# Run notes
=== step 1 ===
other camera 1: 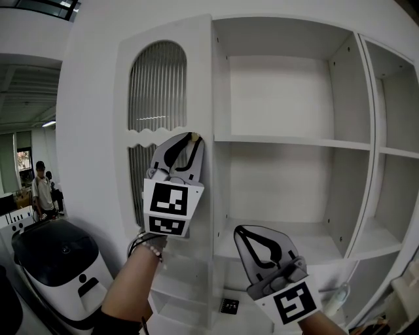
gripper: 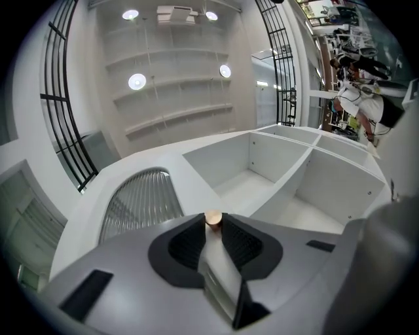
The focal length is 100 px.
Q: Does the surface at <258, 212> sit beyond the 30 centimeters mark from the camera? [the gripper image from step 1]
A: no
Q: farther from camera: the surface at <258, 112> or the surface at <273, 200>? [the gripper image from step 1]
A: The surface at <258, 112> is deeper.
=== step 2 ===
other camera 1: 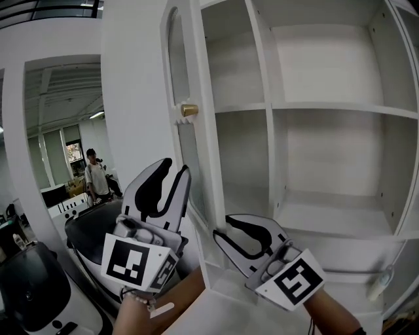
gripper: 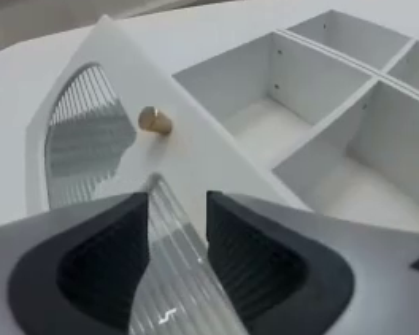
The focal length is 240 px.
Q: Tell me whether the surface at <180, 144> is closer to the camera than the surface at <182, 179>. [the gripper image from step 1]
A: no
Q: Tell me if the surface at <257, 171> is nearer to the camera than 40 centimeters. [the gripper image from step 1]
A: no
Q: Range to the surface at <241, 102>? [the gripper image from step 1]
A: About 434.2 centimeters.
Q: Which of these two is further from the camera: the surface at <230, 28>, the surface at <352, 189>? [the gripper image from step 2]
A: The surface at <230, 28> is the more distant one.
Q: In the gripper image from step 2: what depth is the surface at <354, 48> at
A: I'd estimate 69.8 centimeters.
